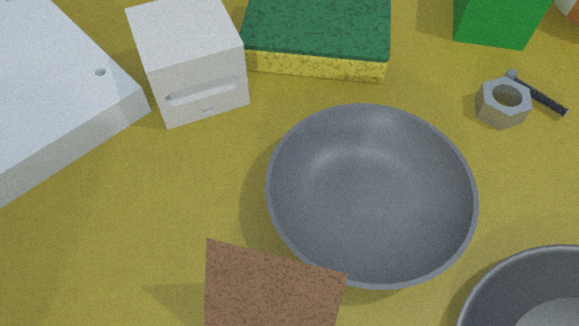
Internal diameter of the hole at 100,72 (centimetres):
0.8
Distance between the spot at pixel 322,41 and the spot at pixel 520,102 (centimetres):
14.6
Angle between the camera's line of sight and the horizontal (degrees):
57
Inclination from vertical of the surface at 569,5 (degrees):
17
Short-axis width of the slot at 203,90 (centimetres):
1.3
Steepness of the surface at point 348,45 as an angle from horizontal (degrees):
0
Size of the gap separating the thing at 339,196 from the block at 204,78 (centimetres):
5.1
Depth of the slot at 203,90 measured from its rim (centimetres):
0.6
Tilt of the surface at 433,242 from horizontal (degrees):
37
